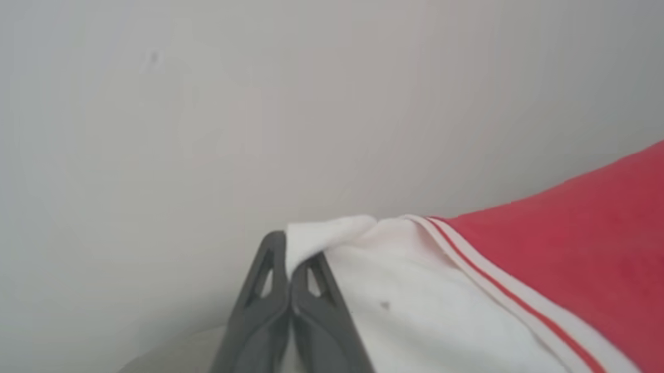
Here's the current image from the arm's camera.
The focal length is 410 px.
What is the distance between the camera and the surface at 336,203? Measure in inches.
I'd say 21.4 in.
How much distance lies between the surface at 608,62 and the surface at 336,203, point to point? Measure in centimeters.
36.1 cm
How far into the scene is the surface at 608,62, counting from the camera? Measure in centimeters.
Somewhere near 48.8 cm.
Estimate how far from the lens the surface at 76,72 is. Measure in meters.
Its depth is about 0.347 m.
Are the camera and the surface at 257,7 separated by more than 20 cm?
yes
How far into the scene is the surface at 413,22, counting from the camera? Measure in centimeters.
39.3 cm.
